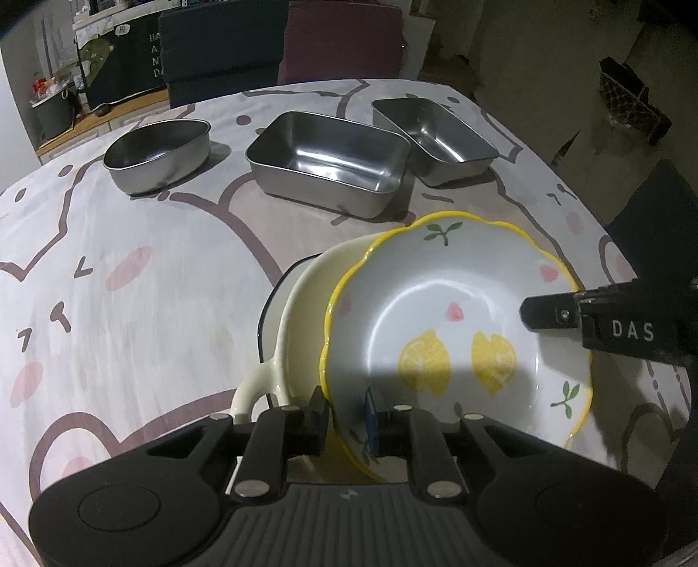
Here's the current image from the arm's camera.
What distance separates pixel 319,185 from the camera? Approximately 245mm
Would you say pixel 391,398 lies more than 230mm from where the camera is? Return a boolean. False
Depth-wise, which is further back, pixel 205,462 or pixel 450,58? Pixel 450,58
